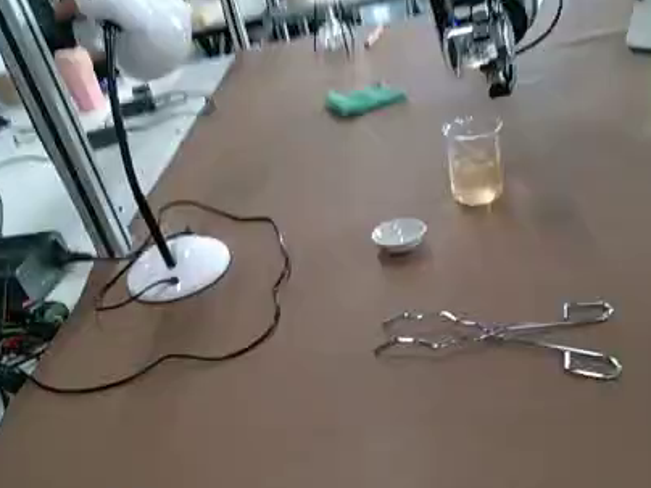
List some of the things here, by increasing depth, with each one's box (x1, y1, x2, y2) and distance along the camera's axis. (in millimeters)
small white bowl: [372, 217, 427, 254], 765 mm
glass beaker: [443, 116, 504, 206], 792 mm
green cloth: [326, 84, 406, 118], 1244 mm

